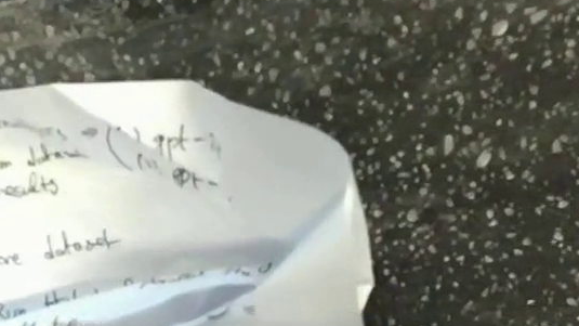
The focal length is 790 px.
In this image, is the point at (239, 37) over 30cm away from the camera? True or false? false
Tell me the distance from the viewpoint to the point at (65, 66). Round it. roughly 19cm
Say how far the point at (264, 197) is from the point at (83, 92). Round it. roughly 5cm
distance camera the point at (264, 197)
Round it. roughly 21cm
